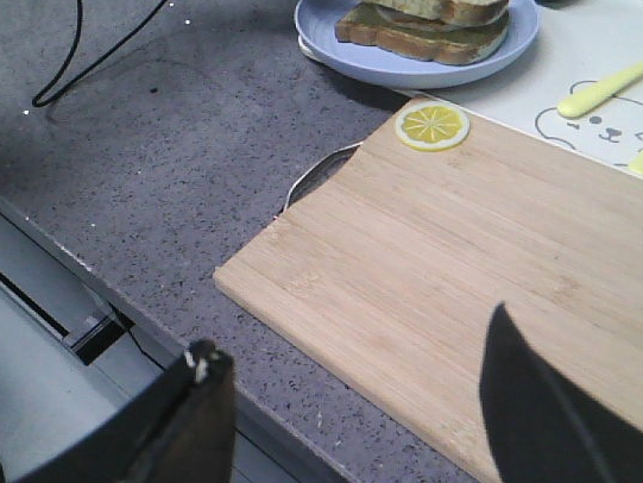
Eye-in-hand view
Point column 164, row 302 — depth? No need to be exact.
approx. 15 in
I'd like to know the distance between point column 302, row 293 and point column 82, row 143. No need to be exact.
approx. 11 in
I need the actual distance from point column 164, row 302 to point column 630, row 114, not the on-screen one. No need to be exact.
approx. 15 in
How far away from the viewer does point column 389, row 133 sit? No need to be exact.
approx. 18 in
